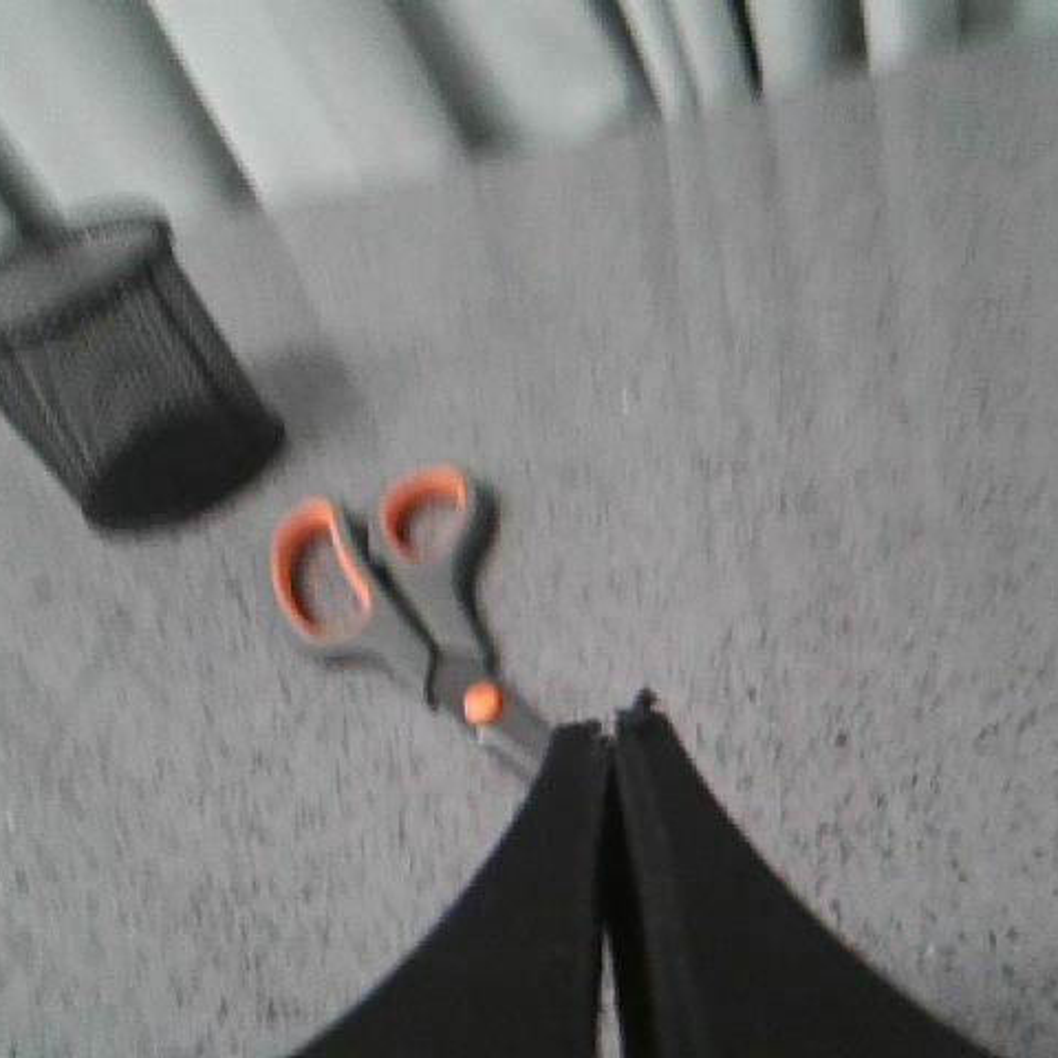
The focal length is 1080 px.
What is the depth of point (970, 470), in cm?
31.7
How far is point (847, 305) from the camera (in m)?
0.40
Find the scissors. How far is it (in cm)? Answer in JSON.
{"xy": [397, 591], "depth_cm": 33.6}
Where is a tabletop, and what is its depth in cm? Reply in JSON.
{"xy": [959, 483], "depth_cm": 31.4}
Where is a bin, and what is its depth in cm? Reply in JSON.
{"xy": [104, 371], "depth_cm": 37.7}
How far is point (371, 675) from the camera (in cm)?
32.2
